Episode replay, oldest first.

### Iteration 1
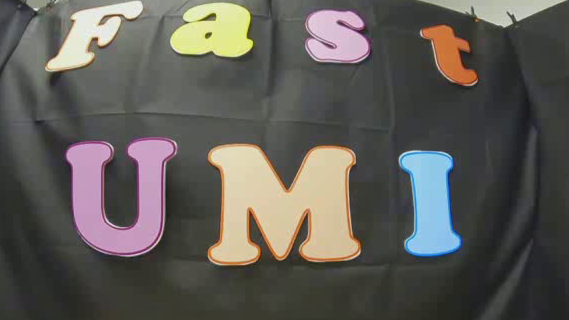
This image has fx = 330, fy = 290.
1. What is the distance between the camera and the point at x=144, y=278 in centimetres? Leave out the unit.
62.7

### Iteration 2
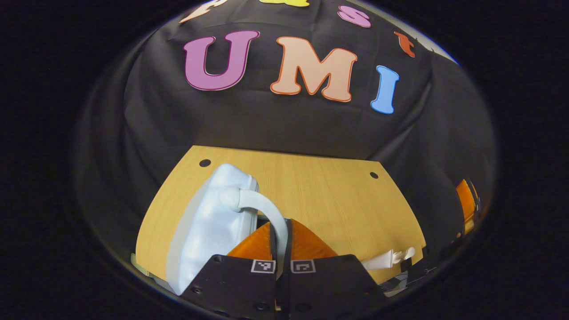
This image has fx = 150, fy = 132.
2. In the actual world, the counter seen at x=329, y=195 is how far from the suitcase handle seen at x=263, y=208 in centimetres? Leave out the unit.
44.2

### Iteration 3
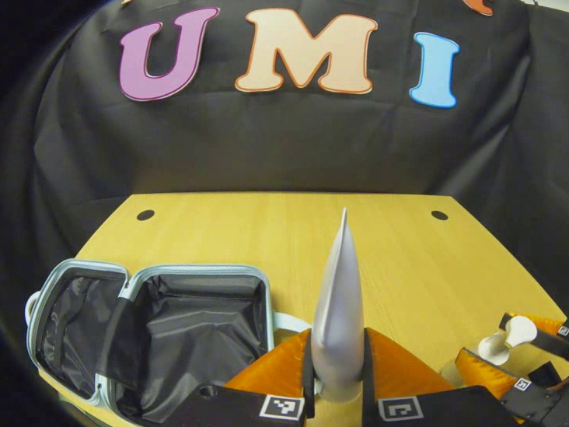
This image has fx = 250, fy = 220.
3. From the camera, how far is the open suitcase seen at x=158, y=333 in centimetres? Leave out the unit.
30.7
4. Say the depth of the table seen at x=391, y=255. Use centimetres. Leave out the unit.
47.0

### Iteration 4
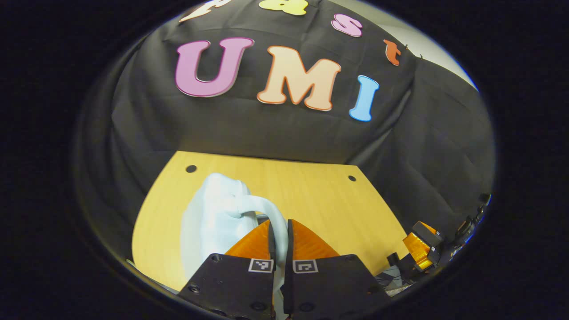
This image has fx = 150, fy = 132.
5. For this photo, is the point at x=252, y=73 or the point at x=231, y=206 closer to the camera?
point at x=231, y=206
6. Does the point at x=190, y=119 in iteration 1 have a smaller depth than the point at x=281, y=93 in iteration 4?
No.
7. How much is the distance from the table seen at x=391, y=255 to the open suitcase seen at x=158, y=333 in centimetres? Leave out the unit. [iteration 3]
46.7
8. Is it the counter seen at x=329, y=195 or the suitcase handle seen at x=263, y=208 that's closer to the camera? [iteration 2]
suitcase handle
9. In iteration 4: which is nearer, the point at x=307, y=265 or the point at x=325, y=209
point at x=307, y=265
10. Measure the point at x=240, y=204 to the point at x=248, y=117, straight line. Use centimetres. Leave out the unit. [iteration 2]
50.0
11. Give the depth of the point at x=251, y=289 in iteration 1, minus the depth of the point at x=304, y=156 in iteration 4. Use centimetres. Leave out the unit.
-11.5
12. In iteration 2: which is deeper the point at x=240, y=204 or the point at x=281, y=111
point at x=281, y=111
